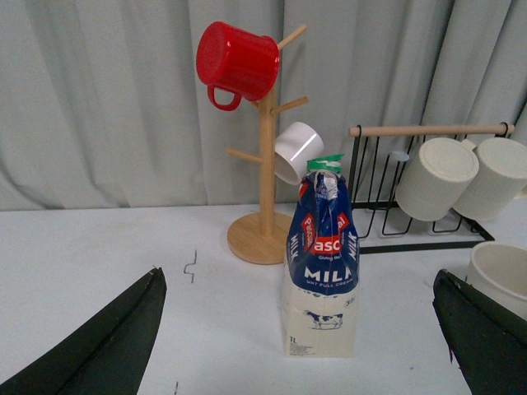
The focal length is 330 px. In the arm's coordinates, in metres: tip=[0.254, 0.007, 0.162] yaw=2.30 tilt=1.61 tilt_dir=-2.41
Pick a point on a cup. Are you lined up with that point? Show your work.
Cup: at (236, 61)
Going straight down, the gripper lands: below the image
Gap right in the image ≈ -0.036 m
Gap up in the image ≈ 0.282 m
Image right, in the arm's axes = (cos(yaw), sin(yaw)) = (cos(2.30), sin(2.30)) = (-0.666, 0.746)
Image up, in the arm's axes = (-sin(yaw), cos(yaw)) = (-0.746, -0.666)
Move = gap right × image right + gap up × image up = -0.036 × (-0.666, 0.746) + 0.282 × (-0.746, -0.666) = (-0.186, -0.215) m
Goal = tip + move = (0.254, 0.007) + (-0.186, -0.215) = (0.068, -0.208) m
Length of the move = √((-0.186)² + (-0.215)²) = 0.284 m
Lined up (within 0.02 m)? 0.284 ≥ 0.02, so no
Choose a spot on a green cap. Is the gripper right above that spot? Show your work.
Green cap: at (330, 162)
Going straight down, the gripper lands: below the image
Gap right in the image ≈ 0.050 m
Gap up in the image ≈ 0.188 m
Image right, in the arm's axes = (cos(yaw), sin(yaw)) = (cos(2.30), sin(2.30)) = (-0.666, 0.746)
Image up, in the arm's axes = (-sin(yaw), cos(yaw)) = (-0.746, -0.666)
Move = gap right × image right + gap up × image up = 0.050 × (-0.666, 0.746) + 0.188 × (-0.746, -0.666) = (-0.174, -0.088) m
Goal = tip + move = (0.254, 0.007) + (-0.174, -0.088) = (0.080, -0.081) m
Length of the move = √((-0.174)² + (-0.088)²) = 0.195 m
Lined up (within 0.02 m)? 0.195 ≥ 0.02, so no
